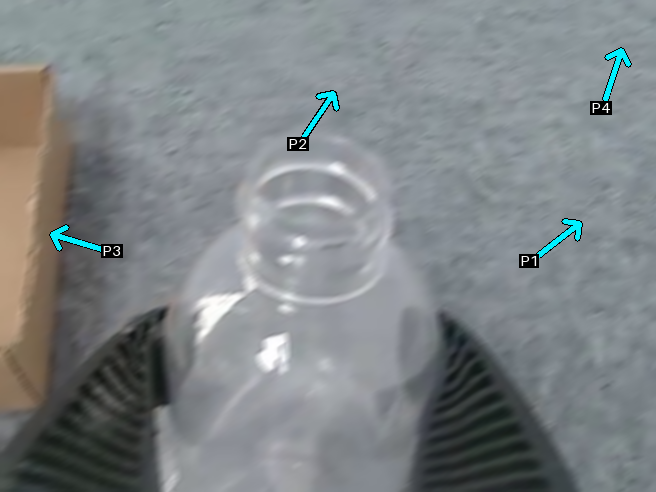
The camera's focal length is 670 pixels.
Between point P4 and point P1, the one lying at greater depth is point P4.
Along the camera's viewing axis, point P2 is 36.9 centimeters out.
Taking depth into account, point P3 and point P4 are 32.7 centimeters apart.
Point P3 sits 29.6 centimeters from the camera.
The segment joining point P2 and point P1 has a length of 14.5 centimeters.
